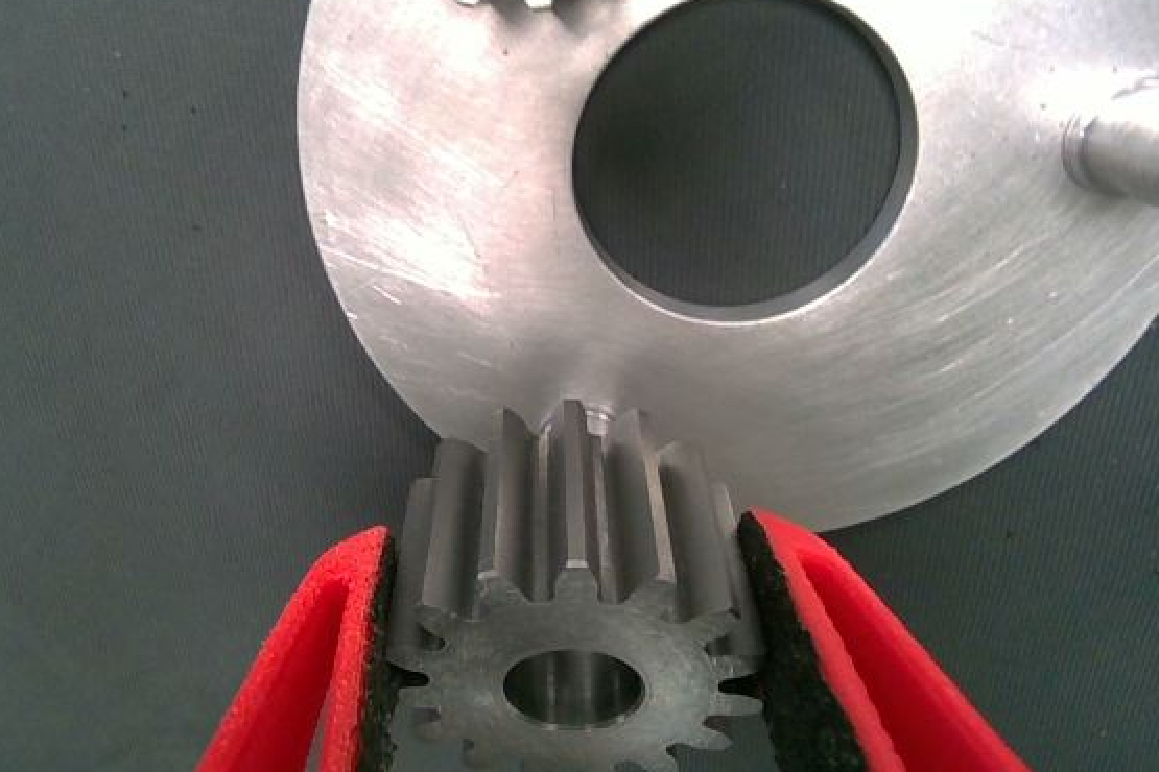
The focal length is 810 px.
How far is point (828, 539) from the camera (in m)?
0.15
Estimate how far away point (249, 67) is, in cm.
13.3
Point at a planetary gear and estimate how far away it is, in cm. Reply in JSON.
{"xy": [571, 620], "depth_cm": 8.3}
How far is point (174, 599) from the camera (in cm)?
18.1
